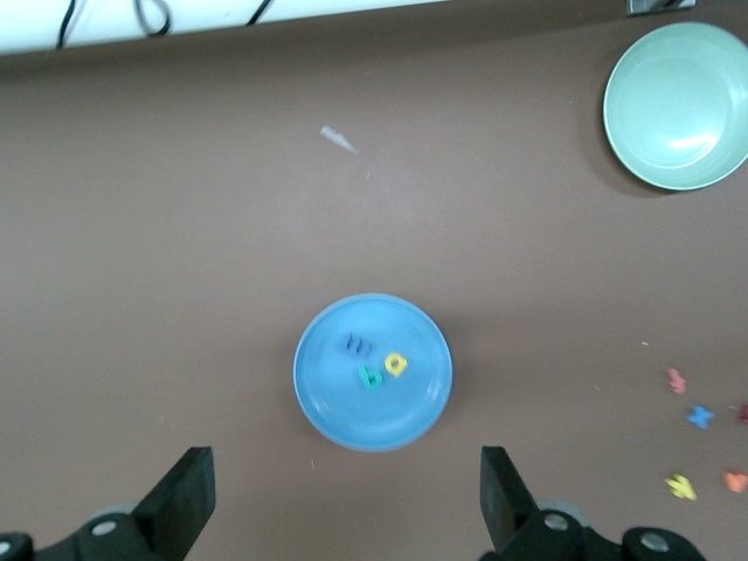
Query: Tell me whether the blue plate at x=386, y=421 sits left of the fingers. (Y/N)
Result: N
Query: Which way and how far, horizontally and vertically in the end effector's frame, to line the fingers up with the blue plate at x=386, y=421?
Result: Move 2.1 centimetres right and 14.9 centimetres down.
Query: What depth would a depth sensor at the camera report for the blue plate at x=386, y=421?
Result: The depth is 58.4 centimetres.
